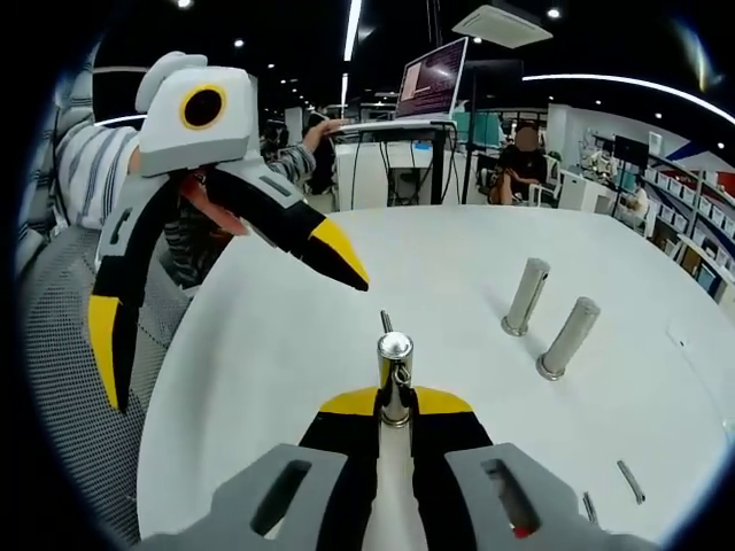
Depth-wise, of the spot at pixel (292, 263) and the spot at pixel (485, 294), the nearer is the spot at pixel (485, 294).
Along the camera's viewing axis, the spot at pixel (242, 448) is 10 centimetres out.
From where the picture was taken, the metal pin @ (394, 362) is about 9 centimetres away.
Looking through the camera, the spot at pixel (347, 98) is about 406 centimetres away.
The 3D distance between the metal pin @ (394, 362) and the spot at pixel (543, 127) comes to 623 centimetres.
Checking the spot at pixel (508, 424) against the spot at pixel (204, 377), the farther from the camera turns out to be the spot at pixel (204, 377).
